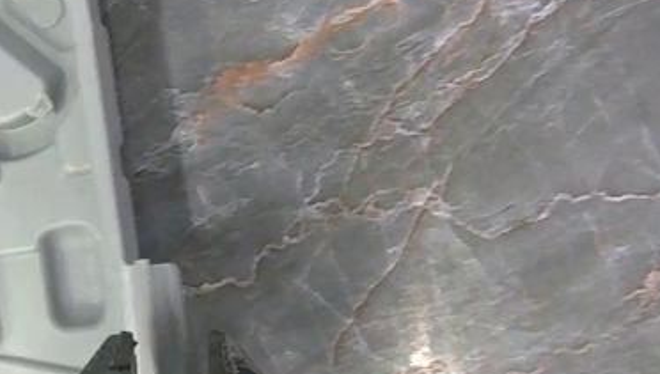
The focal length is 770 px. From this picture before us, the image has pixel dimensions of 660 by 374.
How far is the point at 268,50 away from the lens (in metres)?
0.19

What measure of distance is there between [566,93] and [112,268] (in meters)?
0.11

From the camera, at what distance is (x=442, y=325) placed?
0.614ft

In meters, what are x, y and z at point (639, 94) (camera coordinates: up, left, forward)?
(0.020, -0.067, 0.189)

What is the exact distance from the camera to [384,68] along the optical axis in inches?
7.44

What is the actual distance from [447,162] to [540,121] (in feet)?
0.07

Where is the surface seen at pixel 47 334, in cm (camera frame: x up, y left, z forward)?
(-3.6, 6.9, 17.7)

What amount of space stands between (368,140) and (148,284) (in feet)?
0.21

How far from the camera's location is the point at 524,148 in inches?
7.41

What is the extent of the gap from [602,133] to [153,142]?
10.4cm

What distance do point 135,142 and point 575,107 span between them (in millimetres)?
103

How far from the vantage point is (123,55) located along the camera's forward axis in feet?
0.62

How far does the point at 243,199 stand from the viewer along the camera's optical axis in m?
0.19

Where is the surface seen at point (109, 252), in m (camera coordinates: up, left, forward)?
(-0.015, 0.052, 0.174)

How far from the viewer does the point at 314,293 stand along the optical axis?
0.19m

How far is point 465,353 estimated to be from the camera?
187 millimetres

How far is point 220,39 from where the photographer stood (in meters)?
0.19
